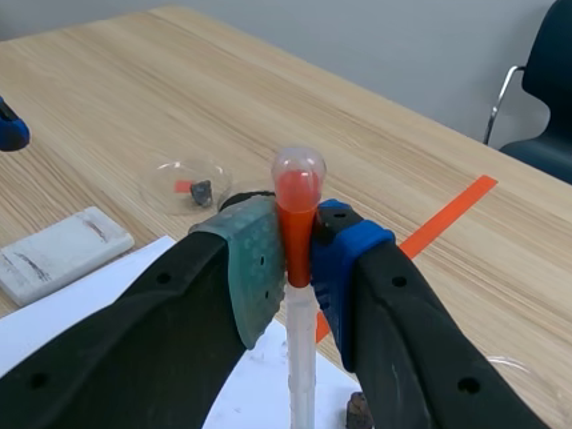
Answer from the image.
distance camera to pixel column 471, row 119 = 50.0 in
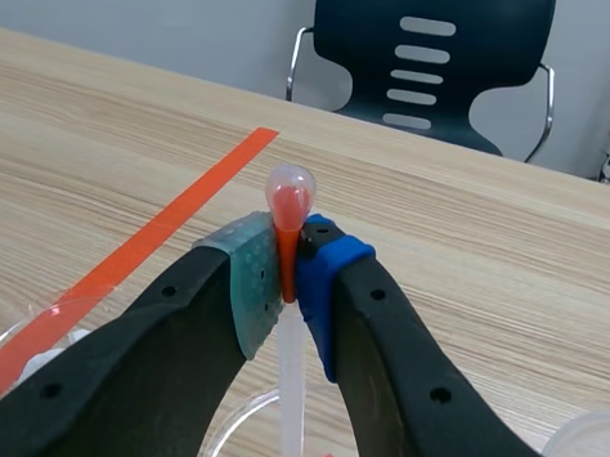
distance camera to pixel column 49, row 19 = 38.7 in
